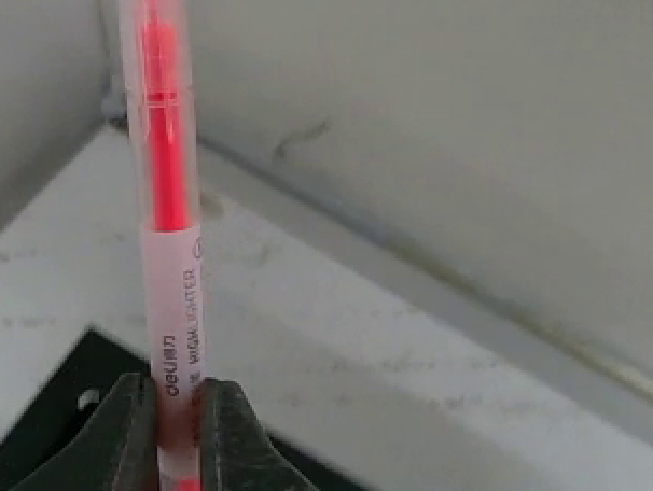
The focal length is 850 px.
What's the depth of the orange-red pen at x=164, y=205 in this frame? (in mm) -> 126 millimetres
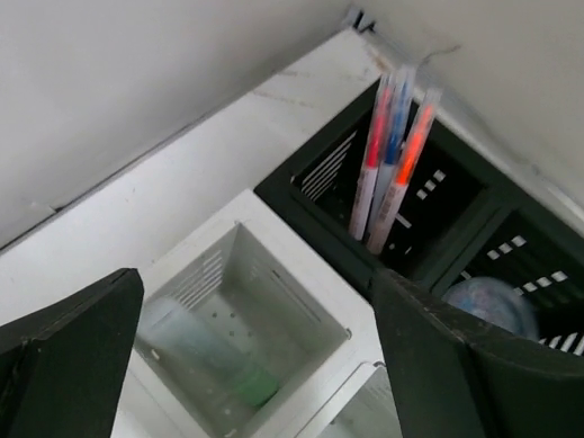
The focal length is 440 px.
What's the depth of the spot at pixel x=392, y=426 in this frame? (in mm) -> 256 millimetres
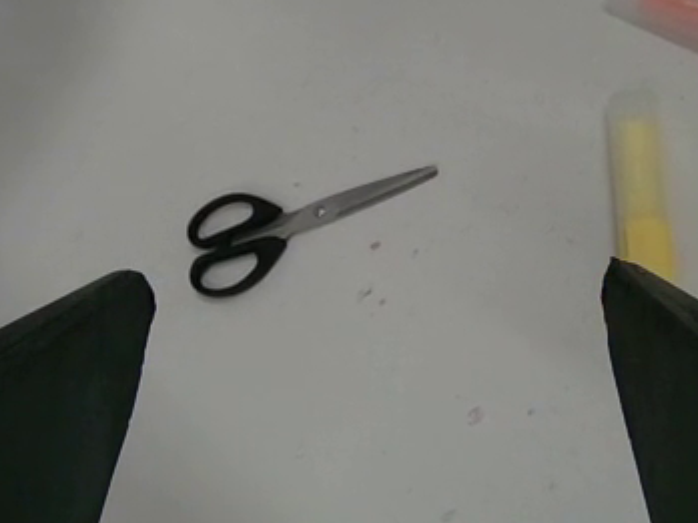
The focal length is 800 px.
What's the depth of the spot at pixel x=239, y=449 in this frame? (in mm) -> 428 millimetres
